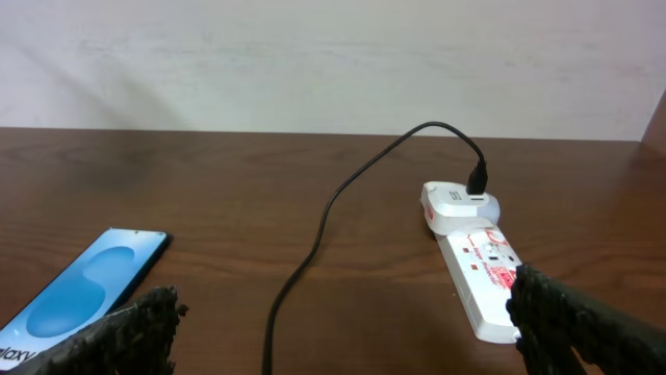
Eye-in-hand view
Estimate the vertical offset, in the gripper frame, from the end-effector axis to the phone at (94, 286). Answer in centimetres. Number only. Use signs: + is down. 13.3
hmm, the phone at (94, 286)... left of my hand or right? left
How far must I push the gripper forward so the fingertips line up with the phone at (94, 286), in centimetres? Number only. 15.9
